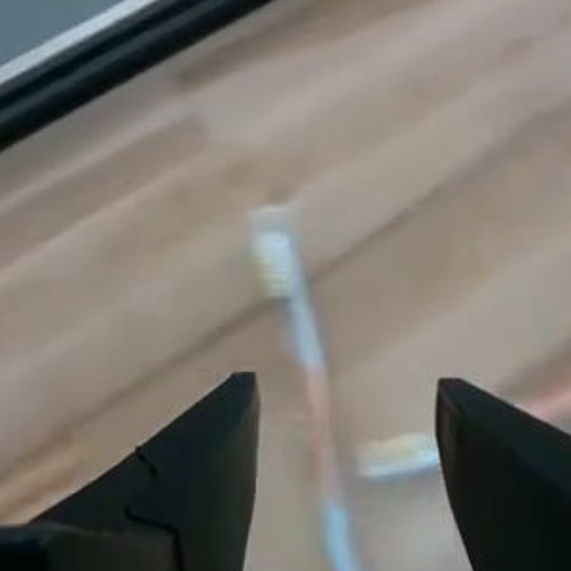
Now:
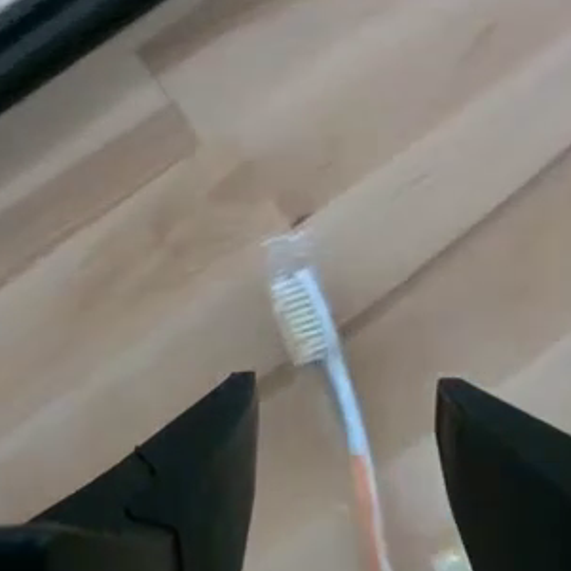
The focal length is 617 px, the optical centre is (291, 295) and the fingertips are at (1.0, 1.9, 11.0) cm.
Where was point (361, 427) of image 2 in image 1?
[319, 350]
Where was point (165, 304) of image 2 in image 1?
[178, 253]
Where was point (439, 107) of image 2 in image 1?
[386, 129]
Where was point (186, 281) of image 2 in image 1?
[195, 238]
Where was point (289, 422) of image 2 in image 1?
[261, 342]
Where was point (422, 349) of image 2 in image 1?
[366, 295]
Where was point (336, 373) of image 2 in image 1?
[302, 309]
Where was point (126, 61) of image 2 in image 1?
[162, 83]
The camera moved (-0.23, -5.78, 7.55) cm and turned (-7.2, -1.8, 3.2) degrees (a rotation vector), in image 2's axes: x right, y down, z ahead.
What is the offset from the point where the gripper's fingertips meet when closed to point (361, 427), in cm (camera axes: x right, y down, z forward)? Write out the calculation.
Same point in image 1: (319, 350)
Lens distortion: small
With the camera's turn undone = (319, 350) rotated by (7.2, 1.8, -3.2) degrees = (339, 270)
Parallax in y = 270 - 427 = -157 px
Pixels from centre = 270 - 295 = -25 px
Depth = (focal length * move down - pixels from centre * move ahead) / parallax = (617 * (-5.78) - (-25) * 7.55) / (-157) = (-3566.26 - (-188.75)) / (-157) = -3377.51 / (-157) = 21.5 cm
Right of the camera = (x - centre x) * depth / focal length = (361 - 291) * 21.5 / 617 = 2.4 cm
Down from the camera = (y - centre y) * depth / focal length = (427 - 295) * 21.5 / 617 = 4.6 cm
Offset = (right, down, depth) - fingertips = (2.4, 4.6, 21.5) - (1.0, 1.9, 11.0) = (1.4, 2.7, 10.5) cm
Between the fingers? no
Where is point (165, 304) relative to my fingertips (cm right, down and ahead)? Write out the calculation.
Same point in image 1: (178, 253)
Lens distortion: small
With the camera's turn undone = (178, 253) rotated by (7.2, 1.8, -3.2) degrees = (192, 180)
Parallax in y = 180 - 304 = -124 px
Pixels from centre = 180 - 295 = -115 px
Depth = (focal length * move down - pixels from centre * move ahead) / parallax = (617 * (-5.78) - (-115) * 7.55) / (-124) = (-3566.26 - (-868.25)) / (-124) = -2698.01 / (-124) = 21.8 cm
Right of the camera = (x - centre x) * depth / focal length = (165 - 291) * 21.8 / 617 = -4.5 cm
Down from the camera = (y - centre y) * depth / focal length = (304 - 295) * 21.8 / 617 = 0.3 cm
Offset = (right, down, depth) - fingertips = (-4.5, 0.3, 21.8) - (1.0, 1.9, 11.0) = (-5.5, -1.6, 10.8) cm
Between the fingers? no
